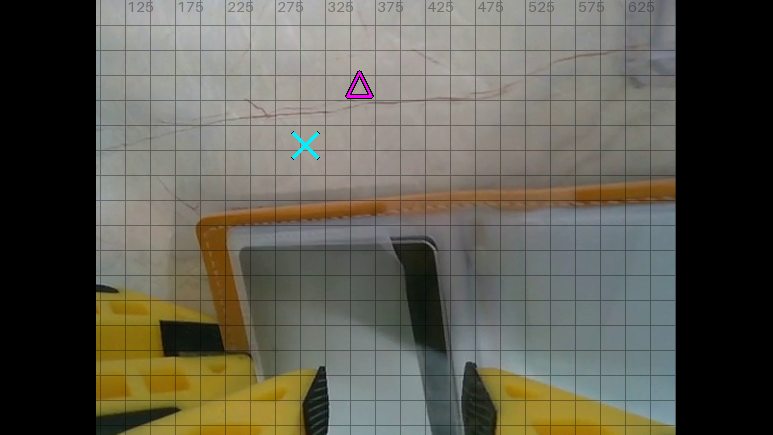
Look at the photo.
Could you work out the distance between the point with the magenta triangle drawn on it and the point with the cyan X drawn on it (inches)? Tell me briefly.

Just about 0.8 in.

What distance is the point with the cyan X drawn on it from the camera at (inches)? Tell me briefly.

Estimated at 4.7 in.

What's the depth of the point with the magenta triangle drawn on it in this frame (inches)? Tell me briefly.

Looks like 4.3 in.

